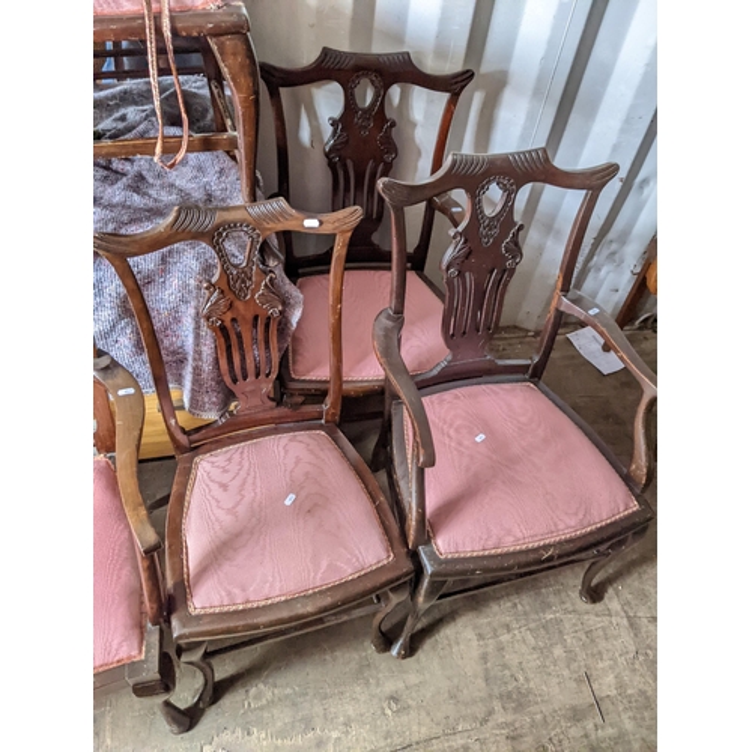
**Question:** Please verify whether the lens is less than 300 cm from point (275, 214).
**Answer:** Yes.

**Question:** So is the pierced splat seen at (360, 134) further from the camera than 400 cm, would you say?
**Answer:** No.

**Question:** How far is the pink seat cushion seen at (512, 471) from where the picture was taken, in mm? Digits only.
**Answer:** 1528

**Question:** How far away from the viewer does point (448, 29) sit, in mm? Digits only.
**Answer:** 1697

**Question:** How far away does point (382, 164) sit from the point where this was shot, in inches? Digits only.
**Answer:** 71.6

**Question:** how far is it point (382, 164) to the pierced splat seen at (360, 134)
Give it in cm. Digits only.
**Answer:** 9.2

